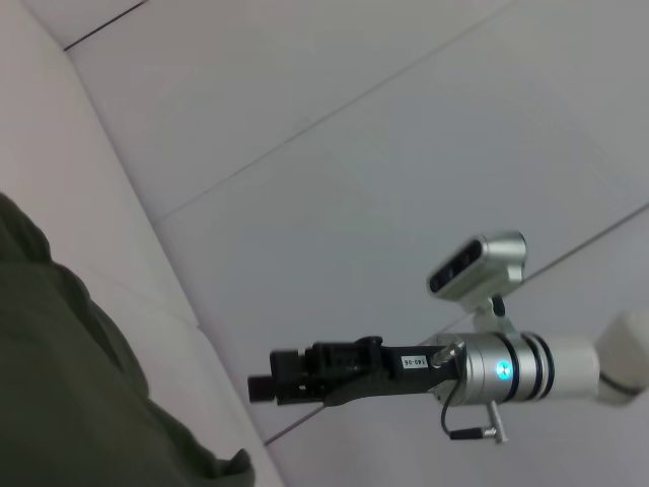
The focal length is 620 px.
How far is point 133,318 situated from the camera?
2.116 ft

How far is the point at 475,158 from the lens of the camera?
934 mm

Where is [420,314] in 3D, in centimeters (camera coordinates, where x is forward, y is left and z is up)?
(87.2, -14.5, -9.4)

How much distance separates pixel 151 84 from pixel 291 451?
66.7cm

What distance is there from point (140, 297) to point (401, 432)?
0.384 metres

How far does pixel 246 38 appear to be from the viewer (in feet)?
3.566

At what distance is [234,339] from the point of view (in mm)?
910

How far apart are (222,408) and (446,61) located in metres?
0.644

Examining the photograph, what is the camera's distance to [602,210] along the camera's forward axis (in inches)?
34.29

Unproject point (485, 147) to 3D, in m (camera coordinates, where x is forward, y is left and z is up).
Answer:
(0.938, -0.253, 0.151)

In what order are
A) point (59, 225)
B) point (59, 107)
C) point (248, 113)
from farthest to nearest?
point (248, 113) → point (59, 107) → point (59, 225)

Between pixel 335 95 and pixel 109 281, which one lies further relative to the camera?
pixel 335 95

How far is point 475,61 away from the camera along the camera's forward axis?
994 millimetres

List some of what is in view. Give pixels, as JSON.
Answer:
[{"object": "shirt", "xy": [61, 387]}]

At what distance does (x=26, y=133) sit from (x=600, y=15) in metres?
0.852

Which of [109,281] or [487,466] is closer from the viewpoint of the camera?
[109,281]

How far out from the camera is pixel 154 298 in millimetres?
762

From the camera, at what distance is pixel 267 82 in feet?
3.452
